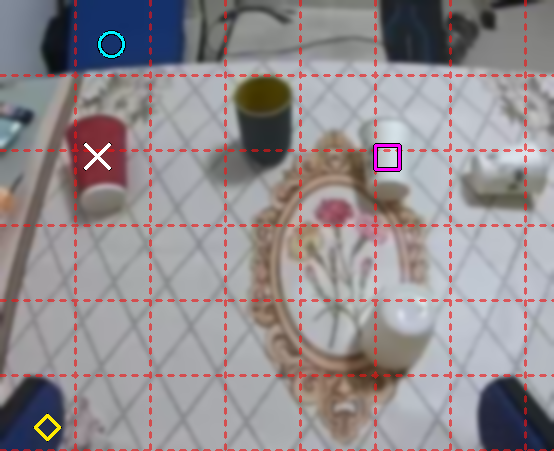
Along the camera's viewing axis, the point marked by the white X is 25 inches out.
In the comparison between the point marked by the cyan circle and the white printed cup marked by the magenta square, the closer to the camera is the white printed cup marked by the magenta square.
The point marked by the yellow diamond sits 4 inches from the camera.
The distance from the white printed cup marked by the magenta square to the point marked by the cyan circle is 34 inches.
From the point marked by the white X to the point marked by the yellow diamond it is 23 inches.
